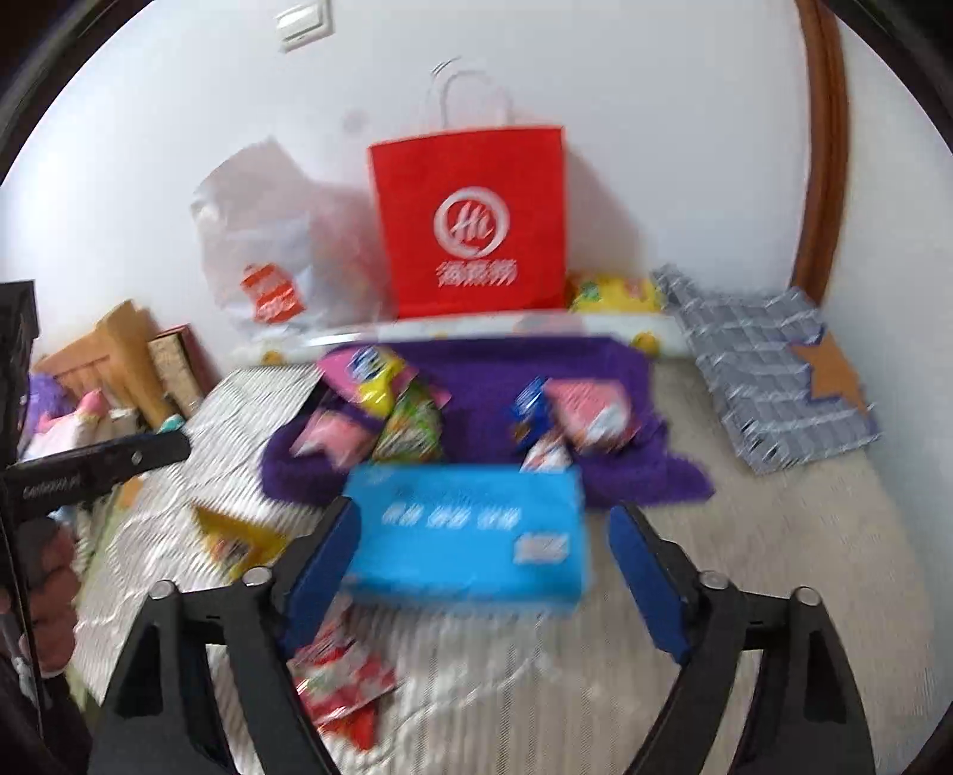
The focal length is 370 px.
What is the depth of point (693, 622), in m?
0.06
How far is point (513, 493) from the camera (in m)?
0.22
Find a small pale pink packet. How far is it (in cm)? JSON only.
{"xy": [332, 434], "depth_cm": 31.0}
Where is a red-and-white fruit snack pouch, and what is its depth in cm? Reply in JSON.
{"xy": [594, 410], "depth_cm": 28.0}
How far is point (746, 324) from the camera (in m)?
0.39
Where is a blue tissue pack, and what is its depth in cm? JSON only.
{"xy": [448, 536], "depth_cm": 19.7}
